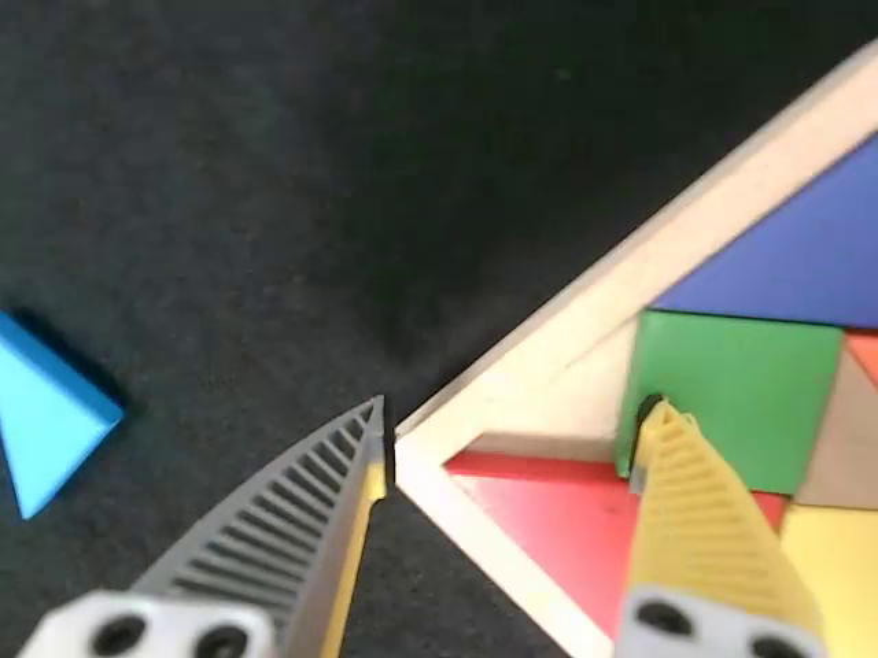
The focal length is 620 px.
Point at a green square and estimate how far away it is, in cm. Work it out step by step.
Pixel: (741, 390)
Endpoints: (624, 391), (825, 412)
Apparent size = sqrt((825 - 624)^2 + (412 - 391)^2) = 202 px
Real size: about 4.1 cm
Distance from the camera = focal length * real size / apparent size = 620 * 4.1 / 202 = 12.6 cm
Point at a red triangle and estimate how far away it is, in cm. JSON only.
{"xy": [550, 507], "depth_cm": 14.2}
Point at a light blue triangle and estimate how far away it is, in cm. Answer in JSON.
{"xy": [50, 410], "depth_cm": 14.3}
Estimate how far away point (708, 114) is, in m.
0.126
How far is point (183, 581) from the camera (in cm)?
8.1
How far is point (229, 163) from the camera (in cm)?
13.5
